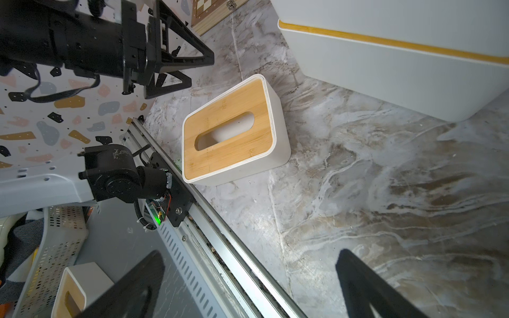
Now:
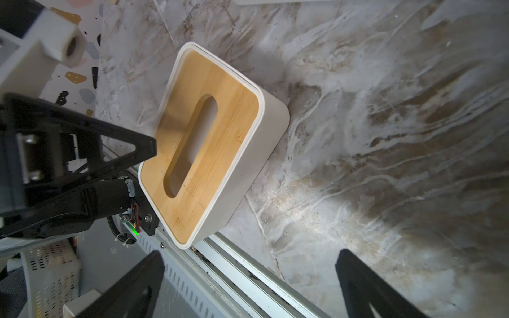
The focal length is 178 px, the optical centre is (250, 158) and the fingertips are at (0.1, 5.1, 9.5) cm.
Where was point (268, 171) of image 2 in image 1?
[300, 203]
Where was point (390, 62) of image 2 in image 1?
[411, 154]
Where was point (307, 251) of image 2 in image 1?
[319, 277]
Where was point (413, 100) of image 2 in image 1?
[424, 185]
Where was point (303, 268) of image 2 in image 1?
[312, 291]
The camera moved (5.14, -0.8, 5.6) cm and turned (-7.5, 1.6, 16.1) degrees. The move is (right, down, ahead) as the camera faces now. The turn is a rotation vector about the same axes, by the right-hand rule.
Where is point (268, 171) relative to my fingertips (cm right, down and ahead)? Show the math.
Match in image 1: (300, 203)
Lens distortion: small
Corrected for the turn = (300, 203) rotated by (7.5, -1.6, -16.1) degrees = (301, 165)
Shift in x = 301 − 268 = 33 px
Pixels from centre = 301 − 250 = 51 px
Depth = (focal length × move right − pixels from centre × move ahead) / shift = (178 × 5.14 − 51 × 5.6) / 33 = (914.92 − 285.6) / 33 = 629.32 / 33 = 19.1 cm
Right of the camera = (x − centre x) × depth / focal length = (268 − 250) × 19.1 / 178 = 1.9 cm
Down from the camera = (y − centre y) × depth / focal length = (171 − 158) × 19.1 / 178 = 1.4 cm
From the fingertips = (right, down, depth) − fingertips = (1.9, 1.4, 19.1) − (0.1, 5.1, 9.5) = (1.8, -3.7, 9.6) cm
If I closed now, would that point be between the fingertips? no
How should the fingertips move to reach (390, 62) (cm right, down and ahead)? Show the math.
Match in image 1: (411, 154)
Lens distortion: small, but non-square pixels can throw off triangulation
Depth ≈ 14.1 cm
Right of the camera ≈ 11.1 cm
Down from the camera ≈ -7.1 cm
From the fingertips = (right, down, depth) − fingertips = (11.1, -7.1, 14.1) − (0.1, 5.1, 9.5) = (11.0, -12.2, 4.6) cm
If I closed now, would that point be between the fingertips? no
